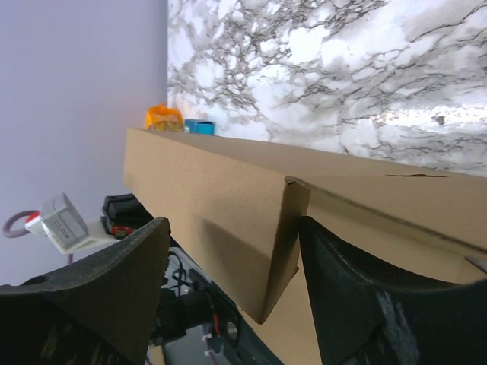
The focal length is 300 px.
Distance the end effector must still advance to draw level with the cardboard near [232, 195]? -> Approximately 0.3 inches.
